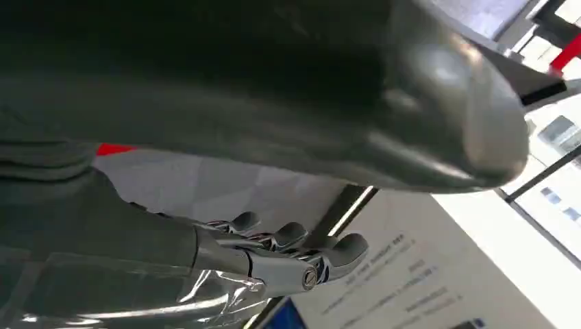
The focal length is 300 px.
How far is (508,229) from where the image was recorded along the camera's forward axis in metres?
2.56

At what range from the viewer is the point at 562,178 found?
2601mm

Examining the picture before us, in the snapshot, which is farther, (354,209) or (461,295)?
(354,209)

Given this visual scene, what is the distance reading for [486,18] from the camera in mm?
2216

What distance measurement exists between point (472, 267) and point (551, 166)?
1262 mm

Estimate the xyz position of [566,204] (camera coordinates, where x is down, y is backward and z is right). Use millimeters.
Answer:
(337, -2600, 2438)

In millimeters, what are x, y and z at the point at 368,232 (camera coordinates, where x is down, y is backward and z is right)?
(701, -3175, 827)

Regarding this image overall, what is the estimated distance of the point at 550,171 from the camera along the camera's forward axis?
2654mm

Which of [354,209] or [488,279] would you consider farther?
[354,209]

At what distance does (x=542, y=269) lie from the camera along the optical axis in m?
2.32

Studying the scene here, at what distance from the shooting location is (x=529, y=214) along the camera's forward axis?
2.81 m

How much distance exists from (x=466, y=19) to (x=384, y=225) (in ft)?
6.22

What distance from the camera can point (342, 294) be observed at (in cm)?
353.1

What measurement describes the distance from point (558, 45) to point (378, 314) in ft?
9.67

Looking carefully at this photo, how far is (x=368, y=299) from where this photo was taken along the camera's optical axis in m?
3.21

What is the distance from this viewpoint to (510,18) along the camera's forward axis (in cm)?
240.7

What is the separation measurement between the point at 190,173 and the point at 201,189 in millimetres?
205

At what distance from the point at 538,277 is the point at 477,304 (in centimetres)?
48.0

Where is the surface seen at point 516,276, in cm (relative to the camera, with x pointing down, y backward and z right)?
(80.7, -215.0, 165.1)

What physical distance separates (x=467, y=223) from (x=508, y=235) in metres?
0.41
